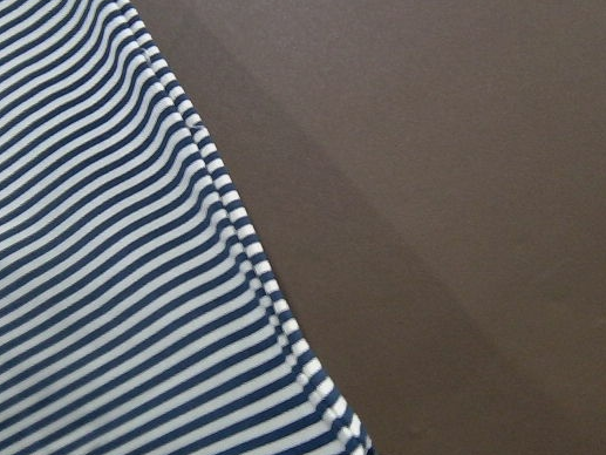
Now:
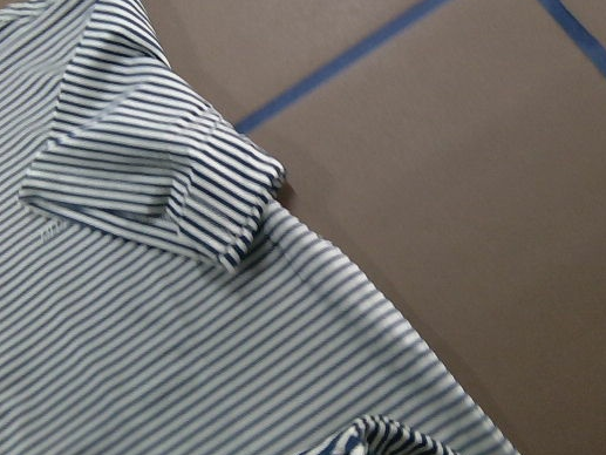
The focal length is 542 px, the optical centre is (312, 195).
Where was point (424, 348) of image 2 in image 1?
moved
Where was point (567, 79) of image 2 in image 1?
out of view
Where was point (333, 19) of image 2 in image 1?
out of view
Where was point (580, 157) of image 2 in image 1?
out of view
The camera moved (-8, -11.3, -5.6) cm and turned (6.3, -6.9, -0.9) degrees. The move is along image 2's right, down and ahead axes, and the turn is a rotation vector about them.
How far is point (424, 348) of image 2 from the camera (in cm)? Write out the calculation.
Same point in image 1: it moved, so can't triangulate
Depth: about 26.2 cm
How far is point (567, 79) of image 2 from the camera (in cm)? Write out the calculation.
Same point in image 1: out of view, so can't triangulate
Depth: about 29.1 cm
